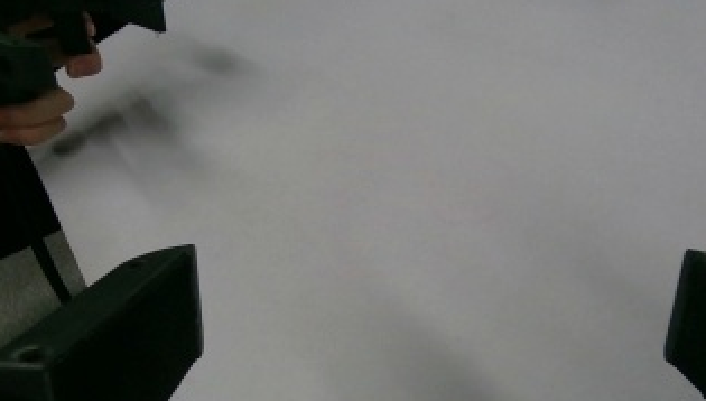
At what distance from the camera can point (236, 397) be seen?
198 millimetres

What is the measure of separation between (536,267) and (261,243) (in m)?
0.136

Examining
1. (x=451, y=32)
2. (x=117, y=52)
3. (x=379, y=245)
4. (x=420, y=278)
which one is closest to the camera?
(x=420, y=278)

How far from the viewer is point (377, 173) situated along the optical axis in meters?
0.249

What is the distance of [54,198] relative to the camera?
1.172 ft

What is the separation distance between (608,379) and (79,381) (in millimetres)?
147

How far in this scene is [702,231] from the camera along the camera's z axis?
16.4 centimetres

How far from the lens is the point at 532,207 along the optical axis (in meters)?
0.199

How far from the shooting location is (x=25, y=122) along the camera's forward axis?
0.330 meters

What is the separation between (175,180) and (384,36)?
6.52 inches

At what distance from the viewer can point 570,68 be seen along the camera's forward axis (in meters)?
0.243

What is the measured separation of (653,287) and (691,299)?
9.1 cm

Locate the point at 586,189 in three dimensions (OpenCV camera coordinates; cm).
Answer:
(9.6, -0.5, 19.5)

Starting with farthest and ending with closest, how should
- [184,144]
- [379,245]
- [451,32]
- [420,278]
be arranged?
[184,144]
[451,32]
[379,245]
[420,278]

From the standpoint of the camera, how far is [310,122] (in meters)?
0.302

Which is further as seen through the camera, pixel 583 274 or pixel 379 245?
pixel 379 245

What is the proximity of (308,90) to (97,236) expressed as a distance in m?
0.160

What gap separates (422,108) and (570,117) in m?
0.079

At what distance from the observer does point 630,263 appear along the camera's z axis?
6.59 inches

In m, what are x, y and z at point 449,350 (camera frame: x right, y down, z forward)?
(0.035, 0.055, 0.174)

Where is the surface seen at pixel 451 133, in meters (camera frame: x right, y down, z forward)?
(0.050, -0.034, 0.247)

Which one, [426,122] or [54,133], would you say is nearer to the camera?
[426,122]

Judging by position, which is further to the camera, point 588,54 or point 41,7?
point 41,7
